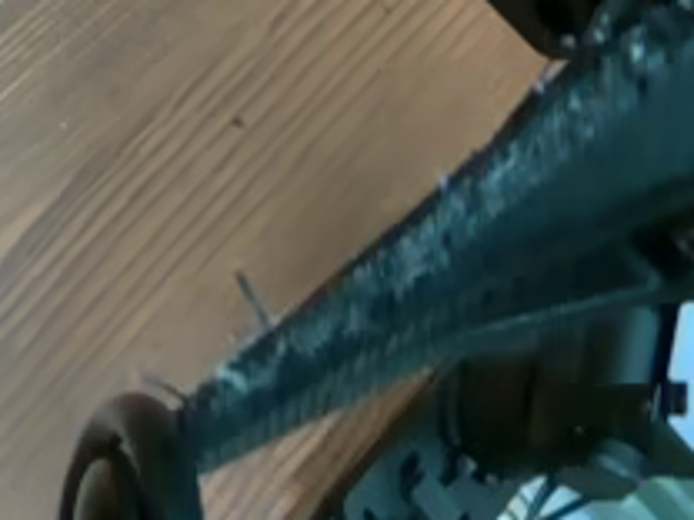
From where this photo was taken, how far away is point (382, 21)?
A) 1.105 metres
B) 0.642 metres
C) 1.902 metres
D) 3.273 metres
B

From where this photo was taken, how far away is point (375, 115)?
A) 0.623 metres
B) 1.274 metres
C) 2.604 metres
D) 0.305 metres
A

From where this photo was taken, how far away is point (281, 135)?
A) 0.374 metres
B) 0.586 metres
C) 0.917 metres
B

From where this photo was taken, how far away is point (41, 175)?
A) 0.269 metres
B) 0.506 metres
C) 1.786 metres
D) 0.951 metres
B

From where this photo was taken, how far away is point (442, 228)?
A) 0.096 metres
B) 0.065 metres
A

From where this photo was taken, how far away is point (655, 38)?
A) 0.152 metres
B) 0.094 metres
B

